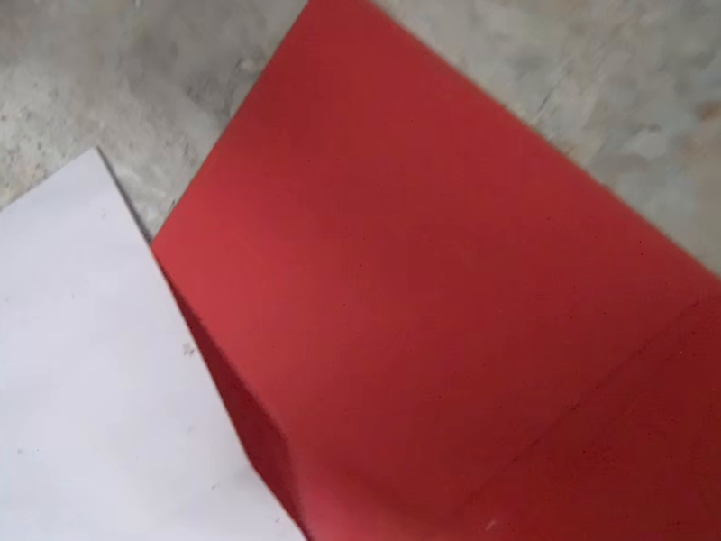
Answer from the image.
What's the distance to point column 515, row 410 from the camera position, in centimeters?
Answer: 14.0
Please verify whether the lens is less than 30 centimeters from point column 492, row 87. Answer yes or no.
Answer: Yes.
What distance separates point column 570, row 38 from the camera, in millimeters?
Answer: 138
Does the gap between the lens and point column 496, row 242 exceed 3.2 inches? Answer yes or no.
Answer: Yes.
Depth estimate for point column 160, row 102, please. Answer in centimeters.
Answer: 15.1
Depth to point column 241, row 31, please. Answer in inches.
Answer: 5.8
